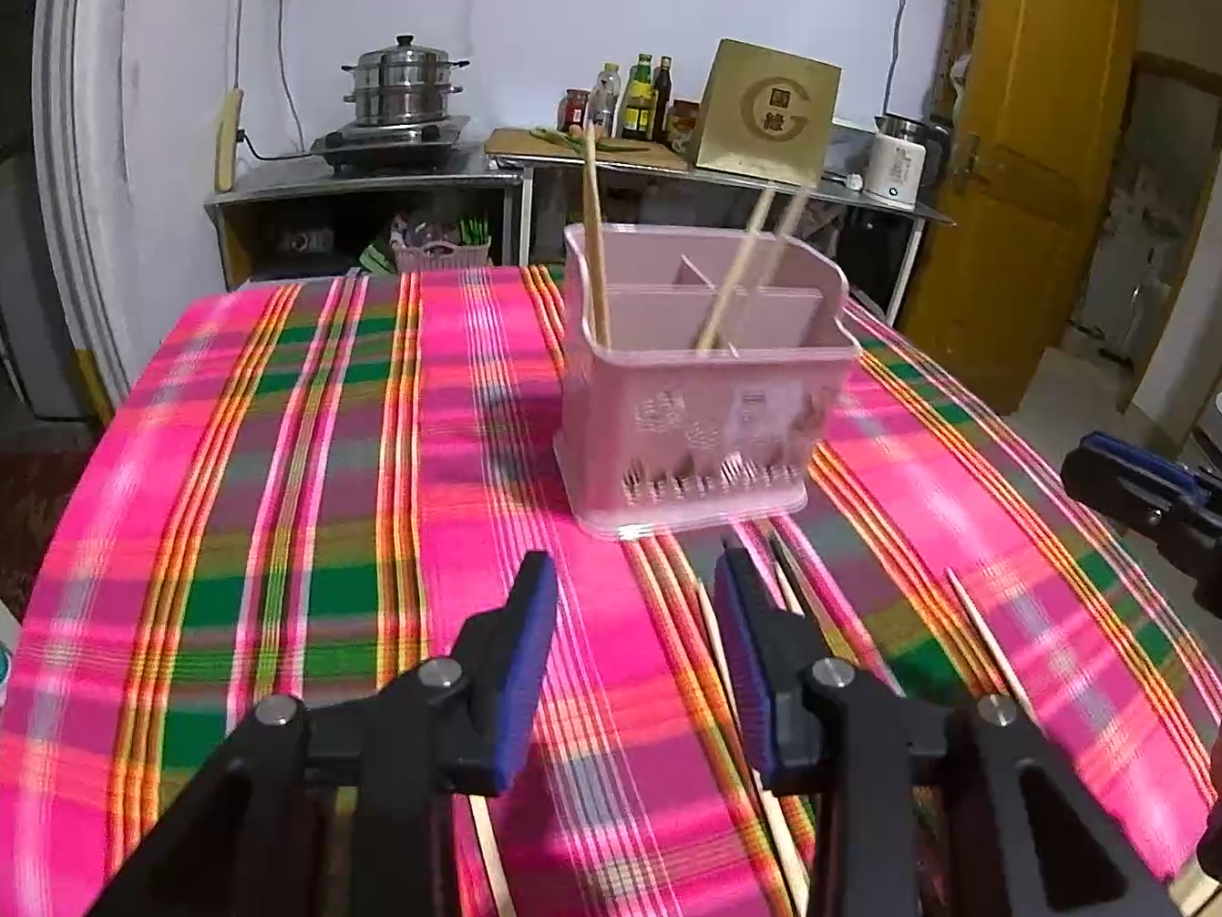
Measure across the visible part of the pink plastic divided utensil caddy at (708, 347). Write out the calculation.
Actual span ≈ 17.4 cm
Edges: (700, 525), (715, 228)
Apparent span = sqrt((715 - 700)^2 + (525 - 228)^2) = 297 px
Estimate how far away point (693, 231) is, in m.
0.318
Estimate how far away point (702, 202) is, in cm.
152.1
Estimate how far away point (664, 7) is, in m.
1.256
